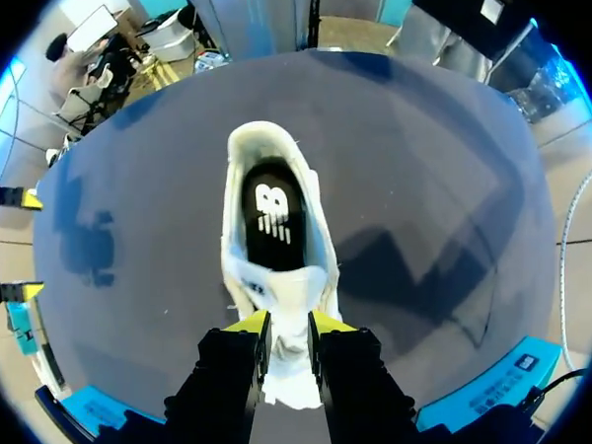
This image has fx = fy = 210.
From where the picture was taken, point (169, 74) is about 120.3 cm away.
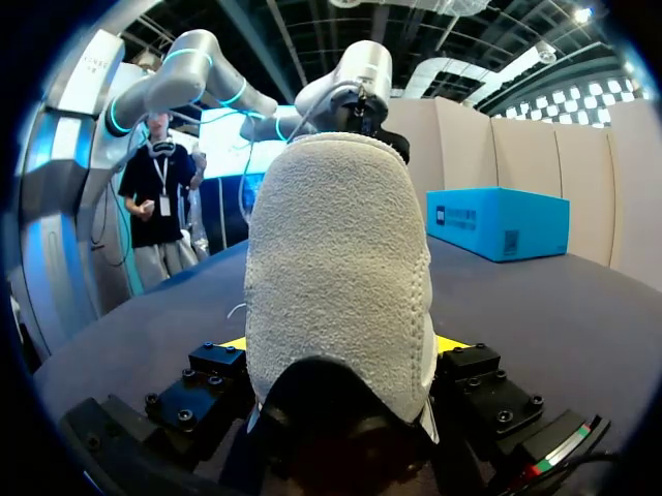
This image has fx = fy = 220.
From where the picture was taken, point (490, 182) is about 176.2 cm away.
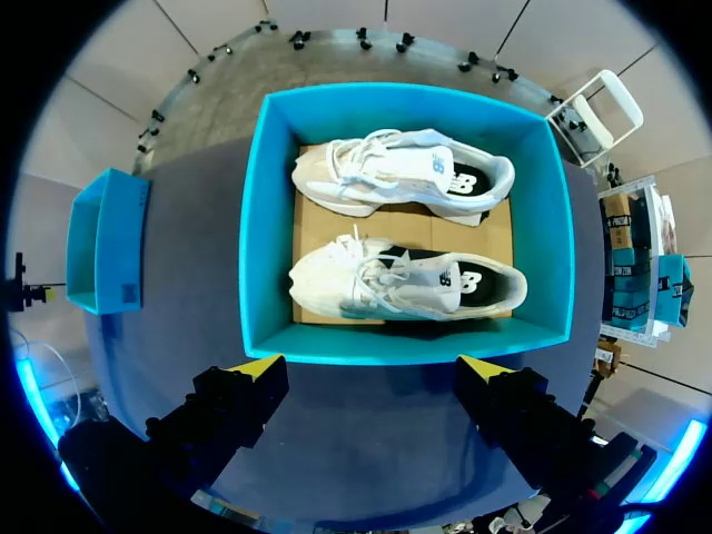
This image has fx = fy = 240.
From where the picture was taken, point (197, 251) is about 34.0 cm away.
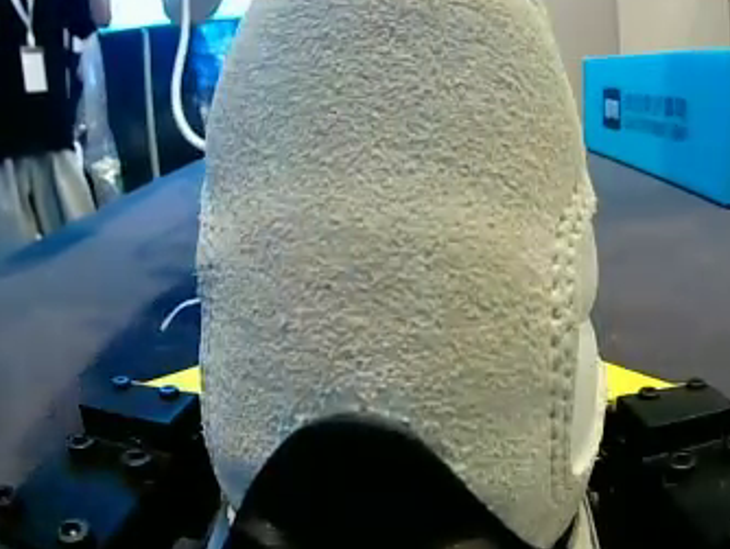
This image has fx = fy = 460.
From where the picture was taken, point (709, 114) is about 31.5 cm away.
